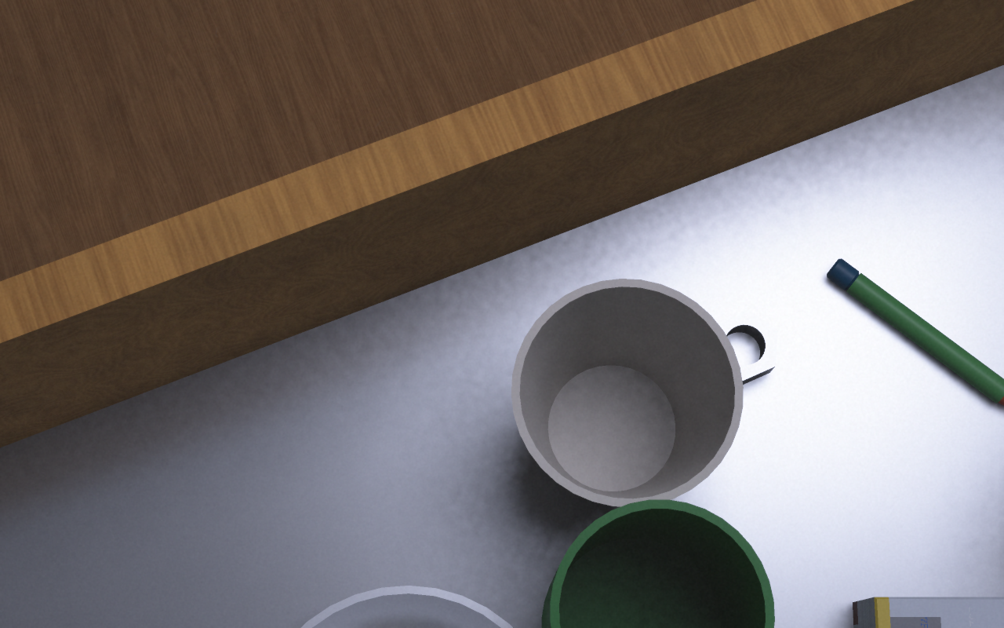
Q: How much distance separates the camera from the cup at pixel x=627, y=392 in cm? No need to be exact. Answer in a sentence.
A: The camera is 62 centimetres from the cup at pixel x=627, y=392.
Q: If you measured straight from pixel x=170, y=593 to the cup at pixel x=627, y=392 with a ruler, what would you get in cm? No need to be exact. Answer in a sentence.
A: They're about 20 centimetres apart.
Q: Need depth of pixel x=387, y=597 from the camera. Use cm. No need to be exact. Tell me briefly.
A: About 59 centimetres.
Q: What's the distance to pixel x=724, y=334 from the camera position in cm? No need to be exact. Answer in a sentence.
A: Pixel x=724, y=334 sits about 55 centimetres away.
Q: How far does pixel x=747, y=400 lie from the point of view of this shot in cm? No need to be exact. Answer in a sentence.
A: I'd estimate 63 centimetres.
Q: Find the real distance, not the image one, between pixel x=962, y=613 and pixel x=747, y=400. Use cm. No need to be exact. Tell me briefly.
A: Around 12 centimetres, point to point.
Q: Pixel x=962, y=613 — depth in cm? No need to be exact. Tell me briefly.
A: 57 centimetres, roughly.
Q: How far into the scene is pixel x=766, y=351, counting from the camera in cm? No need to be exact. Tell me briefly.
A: Roughly 62 centimetres.
